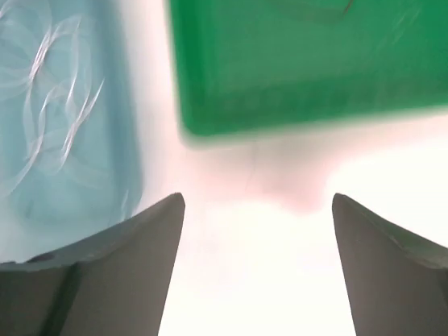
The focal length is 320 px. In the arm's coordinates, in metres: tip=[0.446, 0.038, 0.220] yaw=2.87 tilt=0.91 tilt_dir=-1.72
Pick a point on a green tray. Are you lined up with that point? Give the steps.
Green tray: pixel (280, 46)
Going straight down, the gripper lands at: (287, 183)
Error right in the image ≈ -0.007 m
Error up in the image ≈ 0.161 m
Image right, in the arm's axes = (cos(yaw), sin(yaw)) = (cos(2.87), sin(2.87)) = (-0.963, 0.268)
Image up, in the arm's axes = (-sin(yaw), cos(yaw)) = (-0.268, -0.963)
Move = error right · image right + error up · image up = -0.007 · (-0.963, 0.268) + 0.161 · (-0.268, -0.963) = (-0.036, -0.157) m
New position = tip + move = (0.446, 0.038) + (-0.036, -0.157) = (0.410, -0.119) m
Length of the move = √((-0.036)² + (-0.157)²) = 0.161 m
Lined up (within 0.02 m)? 0.161 ≥ 0.02, so no
